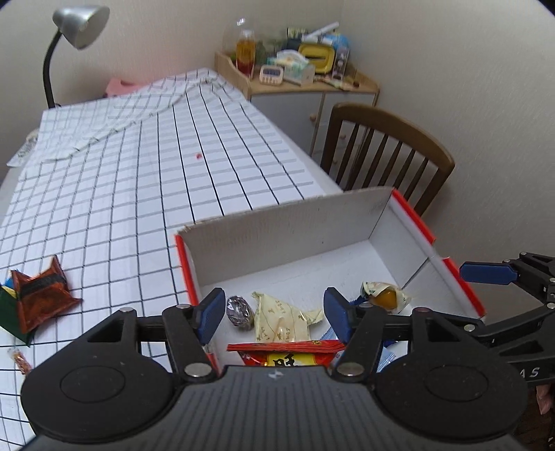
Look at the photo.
Give the 3D distance separating the spot at pixel (348, 228) and the pale yellow packet near (281, 319). I need it in centimetres. A rough figure will do. 16 cm
The pale yellow packet near (281, 319): more than 40 cm from the lens or not? Write 1 for yes and 0 for no. 0
Could you estimate how far the spot at pixel (294, 289) is from the camera in centimetres? A rough figure will do. 33 cm
how far away is the spot at pixel (160, 48) from the camera in this shot
I need it in centimetres. A rough figure will do. 72 cm
Give me the depth of the spot at pixel (391, 264). I need it in centimetres. A rough figure will do. 36 cm
